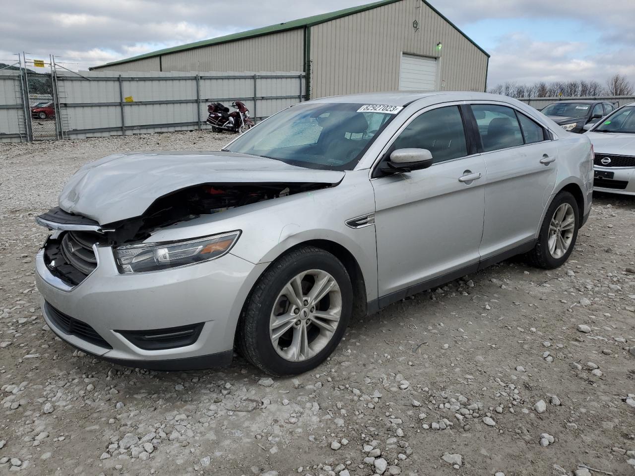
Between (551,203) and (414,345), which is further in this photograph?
(551,203)

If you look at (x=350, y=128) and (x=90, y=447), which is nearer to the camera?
(x=90, y=447)

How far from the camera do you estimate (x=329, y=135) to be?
3.68 metres

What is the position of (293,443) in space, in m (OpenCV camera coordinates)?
(-0.11, 0.98, 2.50)

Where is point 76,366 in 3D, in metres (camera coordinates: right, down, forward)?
(-1.46, 0.78, 3.15)

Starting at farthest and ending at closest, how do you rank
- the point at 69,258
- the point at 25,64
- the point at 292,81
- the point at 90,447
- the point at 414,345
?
1. the point at 292,81
2. the point at 25,64
3. the point at 414,345
4. the point at 69,258
5. the point at 90,447

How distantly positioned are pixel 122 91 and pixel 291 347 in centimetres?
1616

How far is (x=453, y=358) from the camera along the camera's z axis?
130 inches

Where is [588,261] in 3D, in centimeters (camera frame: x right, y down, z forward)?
(271, 24, 521)

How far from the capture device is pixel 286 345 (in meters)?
3.06

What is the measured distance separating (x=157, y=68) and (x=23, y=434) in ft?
111

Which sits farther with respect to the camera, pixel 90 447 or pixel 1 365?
pixel 1 365

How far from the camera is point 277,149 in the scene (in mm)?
3848

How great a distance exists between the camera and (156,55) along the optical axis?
33500 millimetres

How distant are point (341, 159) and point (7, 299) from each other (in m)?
2.87

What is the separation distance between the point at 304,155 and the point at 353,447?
1.94 m

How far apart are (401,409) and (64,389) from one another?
1.87 m

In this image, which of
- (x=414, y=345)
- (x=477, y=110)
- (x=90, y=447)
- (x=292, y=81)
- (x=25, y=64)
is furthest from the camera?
(x=292, y=81)

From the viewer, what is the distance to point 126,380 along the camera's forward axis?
302cm

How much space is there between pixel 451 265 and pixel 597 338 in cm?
109

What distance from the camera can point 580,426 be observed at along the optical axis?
2.63 metres

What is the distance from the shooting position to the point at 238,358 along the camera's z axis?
129 inches

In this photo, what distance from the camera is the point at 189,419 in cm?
267
